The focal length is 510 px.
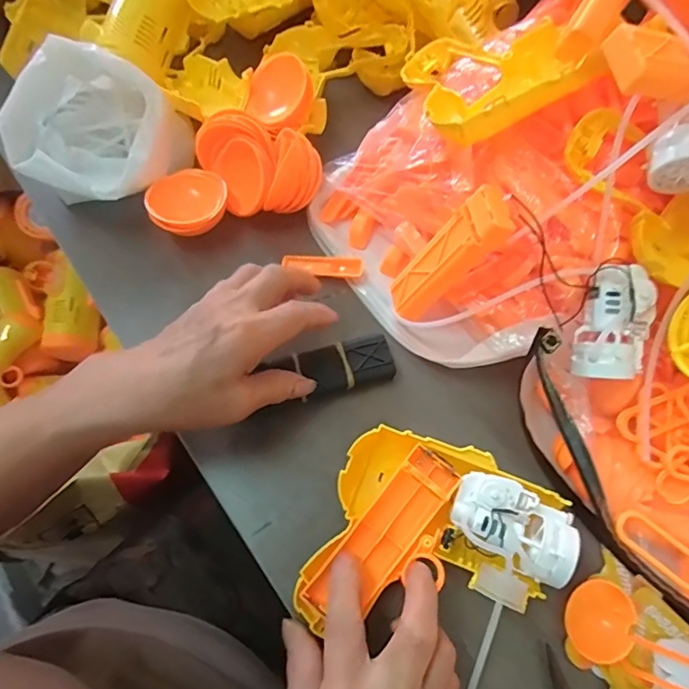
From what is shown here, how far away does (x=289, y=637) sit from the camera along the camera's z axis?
10.96 inches

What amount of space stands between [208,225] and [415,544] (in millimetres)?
270

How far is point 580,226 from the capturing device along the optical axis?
0.306 meters

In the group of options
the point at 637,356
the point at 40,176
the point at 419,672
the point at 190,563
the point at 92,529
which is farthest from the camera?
the point at 92,529

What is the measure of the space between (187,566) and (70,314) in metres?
0.324

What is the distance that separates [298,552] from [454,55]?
0.363 m

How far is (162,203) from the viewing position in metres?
0.377

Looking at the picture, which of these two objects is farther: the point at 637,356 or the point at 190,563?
the point at 190,563

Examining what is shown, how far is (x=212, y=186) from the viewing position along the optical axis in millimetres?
393

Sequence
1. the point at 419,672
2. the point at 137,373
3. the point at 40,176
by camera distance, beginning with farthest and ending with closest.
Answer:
the point at 40,176
the point at 137,373
the point at 419,672

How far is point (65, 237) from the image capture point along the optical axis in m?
0.411

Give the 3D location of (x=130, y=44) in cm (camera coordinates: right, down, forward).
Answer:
(-17.1, -24.1, 41.0)

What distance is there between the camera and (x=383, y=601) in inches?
11.45

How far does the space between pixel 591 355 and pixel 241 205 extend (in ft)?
0.887

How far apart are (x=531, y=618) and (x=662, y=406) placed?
15.1 centimetres

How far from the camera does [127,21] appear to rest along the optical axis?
1.371 ft

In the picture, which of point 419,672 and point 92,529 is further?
point 92,529

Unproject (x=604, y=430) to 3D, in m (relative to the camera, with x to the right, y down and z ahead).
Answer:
(0.160, 0.053, 0.314)

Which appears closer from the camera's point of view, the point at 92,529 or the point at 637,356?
the point at 637,356

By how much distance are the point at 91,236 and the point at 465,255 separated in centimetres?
28.8

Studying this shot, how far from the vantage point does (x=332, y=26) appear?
453 mm

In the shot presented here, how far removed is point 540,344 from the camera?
0.305 meters

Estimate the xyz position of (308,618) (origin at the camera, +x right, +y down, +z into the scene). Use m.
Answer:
(-0.020, 0.155, 0.289)
